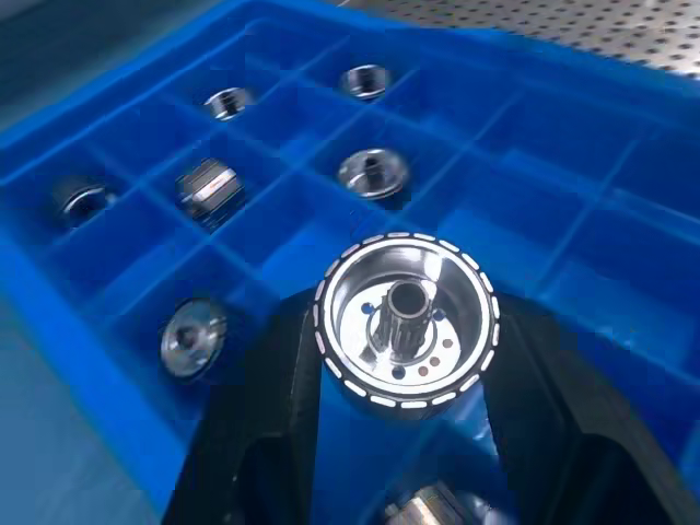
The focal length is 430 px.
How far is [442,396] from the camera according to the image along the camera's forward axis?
0.08 m

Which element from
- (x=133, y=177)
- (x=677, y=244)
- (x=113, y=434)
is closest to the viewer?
(x=113, y=434)

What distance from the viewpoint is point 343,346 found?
0.315ft

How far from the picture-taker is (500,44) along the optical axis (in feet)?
0.68

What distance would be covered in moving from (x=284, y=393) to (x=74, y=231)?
169 mm

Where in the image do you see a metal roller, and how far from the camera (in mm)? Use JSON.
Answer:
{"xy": [407, 322], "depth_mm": 85}

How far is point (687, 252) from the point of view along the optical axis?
0.503ft

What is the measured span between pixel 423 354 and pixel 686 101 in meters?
0.17

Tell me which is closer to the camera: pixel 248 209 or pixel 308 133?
pixel 248 209

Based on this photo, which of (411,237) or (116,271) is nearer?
(411,237)

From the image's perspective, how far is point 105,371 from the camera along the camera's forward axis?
0.430ft

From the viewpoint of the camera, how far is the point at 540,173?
0.22m

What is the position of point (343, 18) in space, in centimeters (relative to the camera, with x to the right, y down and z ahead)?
(-0.3, -15.1, 25.8)

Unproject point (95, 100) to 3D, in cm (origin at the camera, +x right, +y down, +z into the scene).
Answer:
(-13.0, -8.6, 21.9)

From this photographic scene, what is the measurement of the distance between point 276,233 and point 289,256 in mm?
13

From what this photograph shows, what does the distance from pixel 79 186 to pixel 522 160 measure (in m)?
0.23

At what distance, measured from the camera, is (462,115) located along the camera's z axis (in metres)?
0.24

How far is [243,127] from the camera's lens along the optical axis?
0.23m
